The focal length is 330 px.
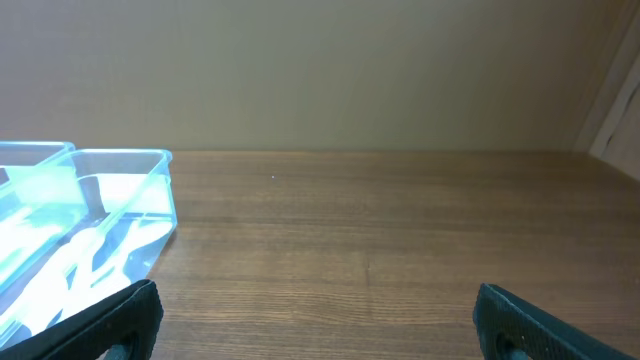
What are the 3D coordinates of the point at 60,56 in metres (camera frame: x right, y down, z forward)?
(-0.437, -0.208, 0.547)

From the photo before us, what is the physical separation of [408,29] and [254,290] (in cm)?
46.2

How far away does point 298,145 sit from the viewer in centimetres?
63.6

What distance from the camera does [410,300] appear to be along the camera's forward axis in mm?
320

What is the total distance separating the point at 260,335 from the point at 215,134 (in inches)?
16.94

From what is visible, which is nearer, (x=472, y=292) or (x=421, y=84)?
(x=472, y=292)

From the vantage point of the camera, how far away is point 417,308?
311 mm

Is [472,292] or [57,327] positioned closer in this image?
[57,327]

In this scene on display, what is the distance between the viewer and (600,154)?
0.618m

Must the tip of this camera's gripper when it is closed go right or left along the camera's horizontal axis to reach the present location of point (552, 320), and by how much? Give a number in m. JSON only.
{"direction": "right", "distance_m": 0.051}

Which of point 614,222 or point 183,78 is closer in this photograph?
point 614,222

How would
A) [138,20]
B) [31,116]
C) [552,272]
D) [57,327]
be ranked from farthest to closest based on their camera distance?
[31,116]
[138,20]
[552,272]
[57,327]

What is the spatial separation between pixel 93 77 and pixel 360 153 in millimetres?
497

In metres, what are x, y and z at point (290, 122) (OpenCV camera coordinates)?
(-0.050, -0.106, 0.611)

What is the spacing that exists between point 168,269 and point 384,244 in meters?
0.249

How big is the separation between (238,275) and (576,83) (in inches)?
25.86

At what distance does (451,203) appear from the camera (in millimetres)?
475

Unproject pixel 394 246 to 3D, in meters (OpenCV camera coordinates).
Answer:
(0.093, 0.082, 0.391)

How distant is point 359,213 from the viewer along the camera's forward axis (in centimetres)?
45.2

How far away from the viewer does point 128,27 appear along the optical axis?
524 millimetres

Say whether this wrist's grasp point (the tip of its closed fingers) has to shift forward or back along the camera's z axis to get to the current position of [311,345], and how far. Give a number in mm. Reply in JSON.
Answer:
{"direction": "forward", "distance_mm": 182}

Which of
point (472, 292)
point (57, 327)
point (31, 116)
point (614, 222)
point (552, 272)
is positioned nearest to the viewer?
point (57, 327)

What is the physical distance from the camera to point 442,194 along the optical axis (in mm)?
498

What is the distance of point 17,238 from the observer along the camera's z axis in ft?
1.263

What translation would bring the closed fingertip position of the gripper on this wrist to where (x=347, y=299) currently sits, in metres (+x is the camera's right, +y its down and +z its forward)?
(0.030, 0.085, 0.225)

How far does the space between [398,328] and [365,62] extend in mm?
426

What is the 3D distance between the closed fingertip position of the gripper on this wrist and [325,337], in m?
0.216
